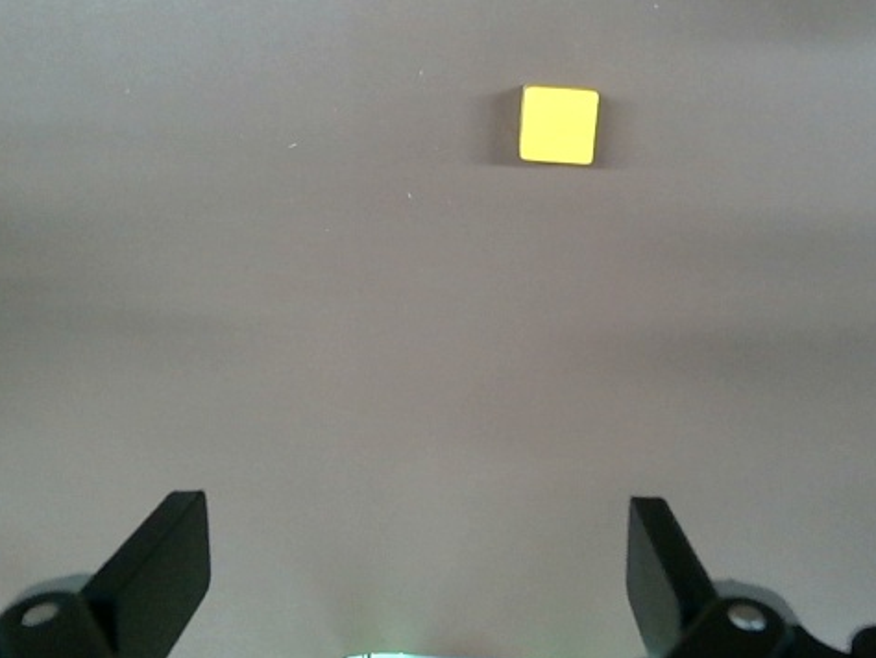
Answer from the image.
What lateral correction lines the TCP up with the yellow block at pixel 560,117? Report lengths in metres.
It's 0.074 m right.
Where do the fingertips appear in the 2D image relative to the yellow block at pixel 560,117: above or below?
The fingertips appear below the yellow block at pixel 560,117 in the 2D image.
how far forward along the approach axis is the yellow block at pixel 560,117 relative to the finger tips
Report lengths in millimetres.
Approximately 338 mm.
